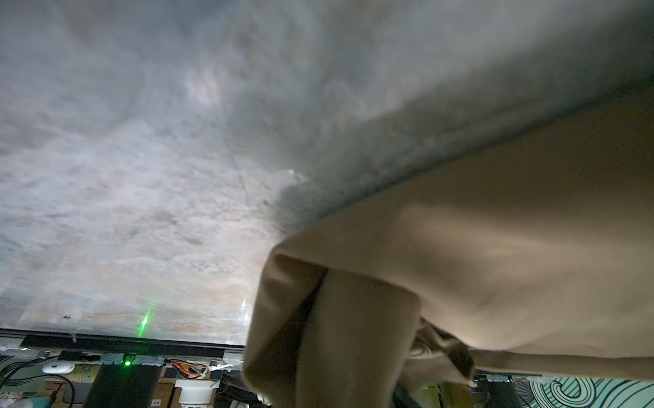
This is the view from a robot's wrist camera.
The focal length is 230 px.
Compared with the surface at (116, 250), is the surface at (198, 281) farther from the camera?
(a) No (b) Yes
b
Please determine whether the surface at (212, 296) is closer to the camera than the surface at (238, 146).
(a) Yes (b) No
b
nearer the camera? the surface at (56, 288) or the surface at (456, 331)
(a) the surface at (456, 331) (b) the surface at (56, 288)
a
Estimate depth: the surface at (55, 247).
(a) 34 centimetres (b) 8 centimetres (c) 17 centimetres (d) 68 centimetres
b
